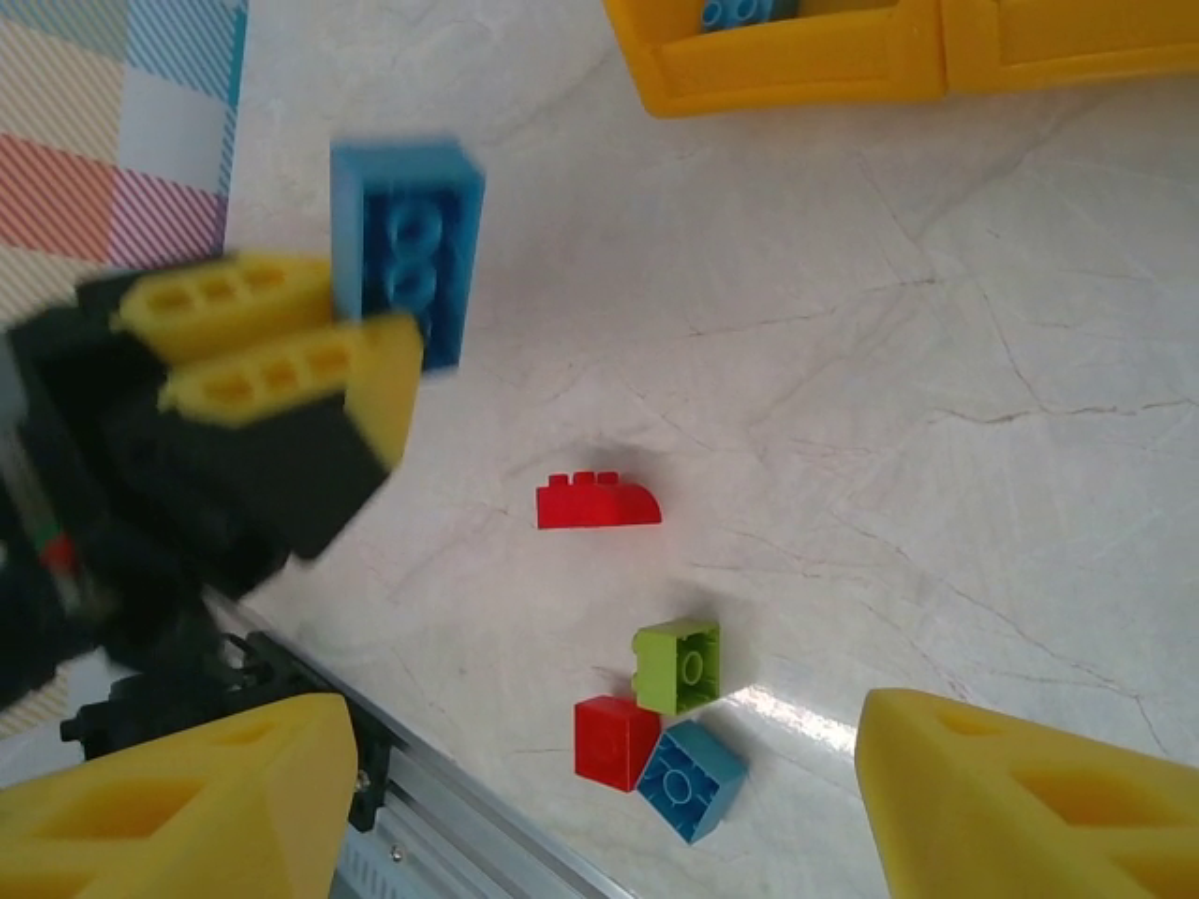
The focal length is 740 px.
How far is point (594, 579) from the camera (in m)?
0.35
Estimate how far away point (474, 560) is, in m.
0.41
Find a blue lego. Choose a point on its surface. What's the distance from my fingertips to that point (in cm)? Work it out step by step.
Where the fingertips would meet: pixel (602, 729), depth ≈ 9.3 cm
Blue lego: pixel (405, 197), depth ≈ 17.5 cm
Ahead = object depth − fingertip depth = 17.5 − 9.3 = 8.2 cm
Right of the fingertips ≈ -4.6 cm
Down from the fingertips ≈ -9.6 cm
Distance = √(ahead² + right² + down²) = √(8.2² + (-4.6)² + (-9.6)²) = 13.4 cm
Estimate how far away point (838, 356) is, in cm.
27.5
